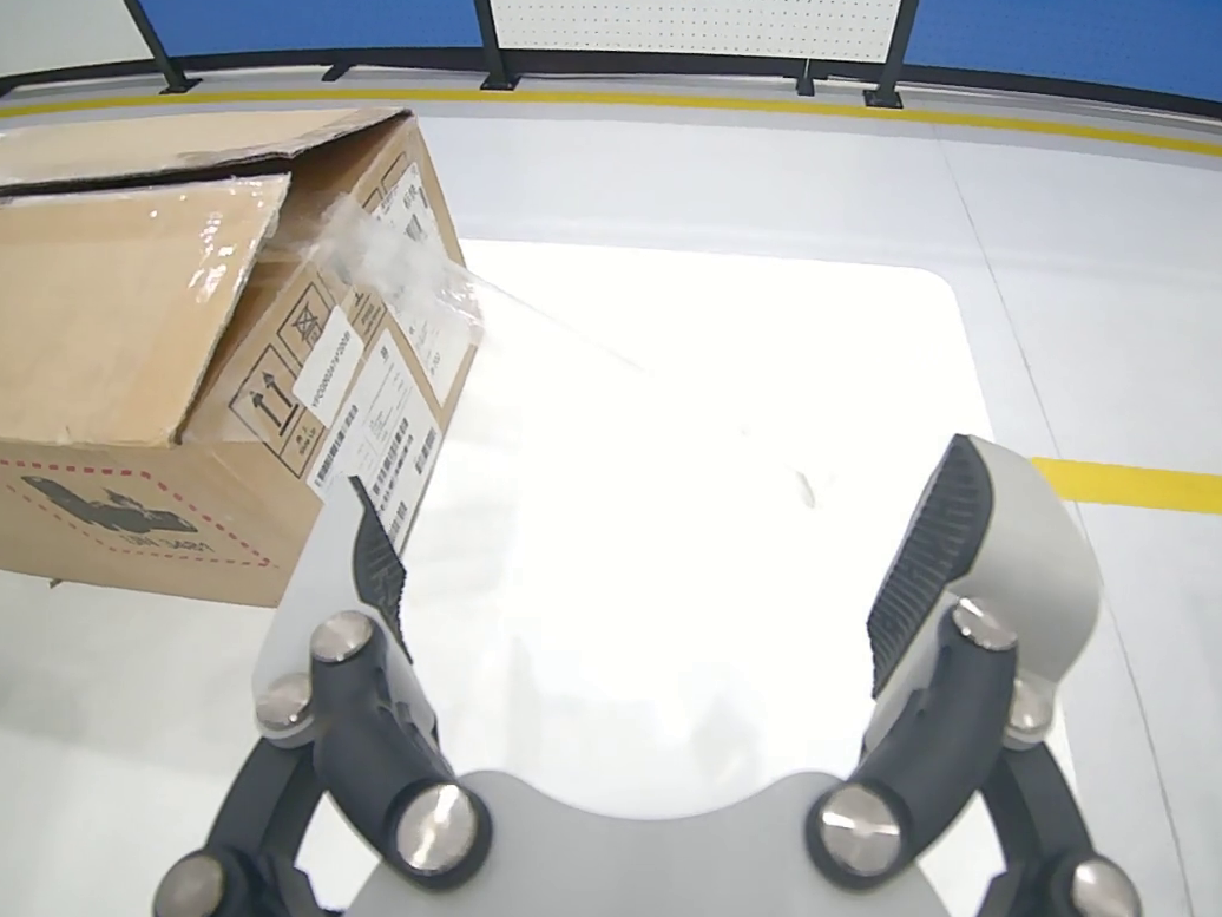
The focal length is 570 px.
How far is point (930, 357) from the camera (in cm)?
42.3
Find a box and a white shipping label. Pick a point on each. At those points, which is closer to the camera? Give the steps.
Box: pixel (165, 358), depth ≈ 19.1 cm
White shipping label: pixel (333, 362), depth ≈ 25.7 cm
Depths: 19.1 < 25.7
Closer: box
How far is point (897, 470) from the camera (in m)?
0.365
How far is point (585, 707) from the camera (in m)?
0.285
